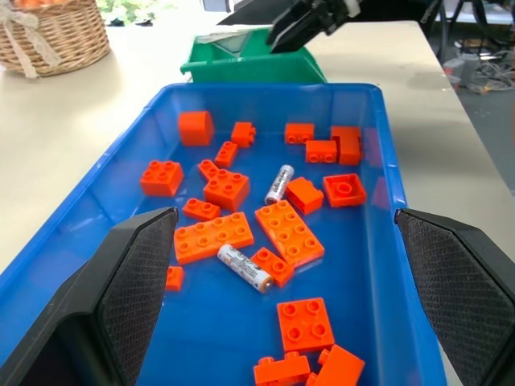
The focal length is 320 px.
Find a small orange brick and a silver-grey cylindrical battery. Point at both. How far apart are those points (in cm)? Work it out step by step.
Small orange brick: at (175, 273), depth ~ 23.1 cm
Silver-grey cylindrical battery: at (254, 275), depth ~ 22.2 cm
Offset across the image ~ 5.7 cm
Depth offset = 23.1 - 22.2 = 0.9 cm
Total distance = sqrt(offset across the image**2 + depth offset**2) = sqrt(5.7**2 + 0.9**2) = 5.8 cm
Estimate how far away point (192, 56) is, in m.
0.387
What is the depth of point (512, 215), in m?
0.263
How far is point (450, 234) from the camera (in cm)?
7.4
